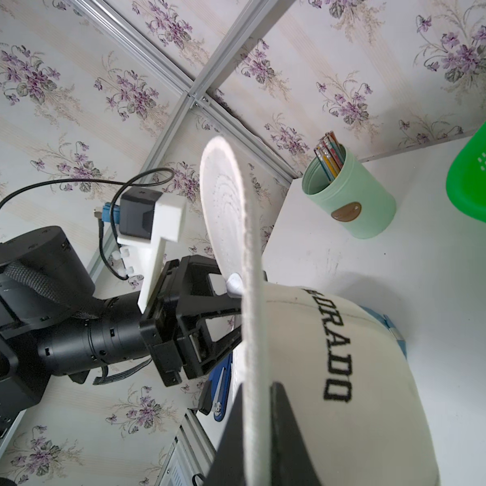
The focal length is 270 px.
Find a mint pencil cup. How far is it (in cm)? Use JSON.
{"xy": [357, 201], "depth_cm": 47.9}
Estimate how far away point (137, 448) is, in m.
0.719
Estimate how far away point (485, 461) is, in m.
0.291
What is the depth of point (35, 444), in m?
0.607
